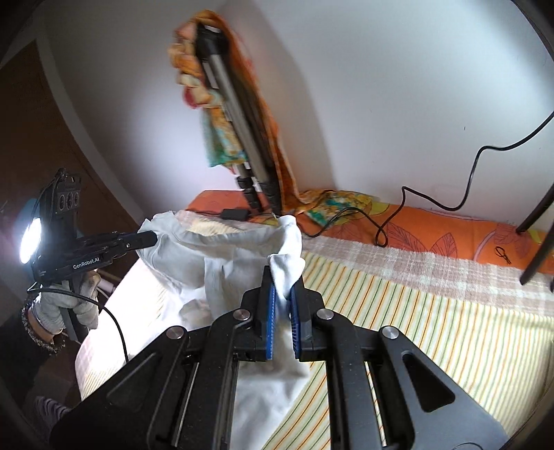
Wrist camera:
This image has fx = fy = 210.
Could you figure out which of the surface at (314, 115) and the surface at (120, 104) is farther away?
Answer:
surface at (120, 104)
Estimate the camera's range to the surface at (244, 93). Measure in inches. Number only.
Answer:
8.9
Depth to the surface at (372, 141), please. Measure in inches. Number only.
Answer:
8.6
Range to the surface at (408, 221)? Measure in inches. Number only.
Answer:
9.5
